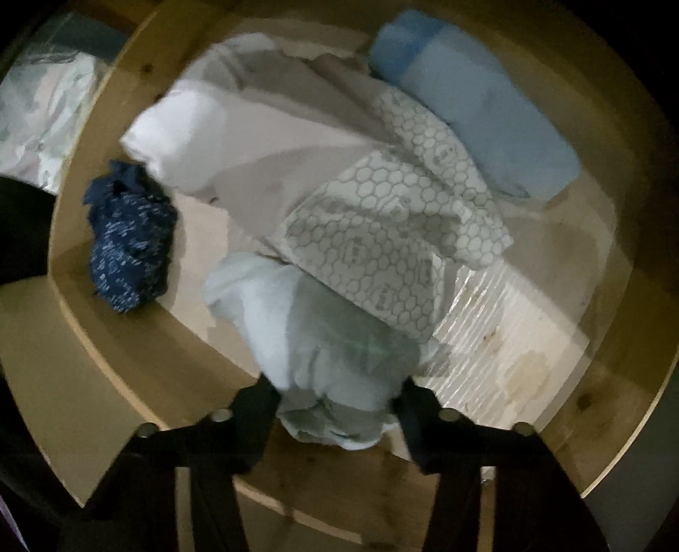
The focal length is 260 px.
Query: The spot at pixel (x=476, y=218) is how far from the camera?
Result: It's roughly 9.6 centimetres from the lens.
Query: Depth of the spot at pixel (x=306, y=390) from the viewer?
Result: Looks like 9.2 centimetres.
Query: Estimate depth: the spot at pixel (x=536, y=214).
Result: Somewhere near 10.6 centimetres.
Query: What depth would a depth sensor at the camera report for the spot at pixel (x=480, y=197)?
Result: Roughly 9.9 centimetres.
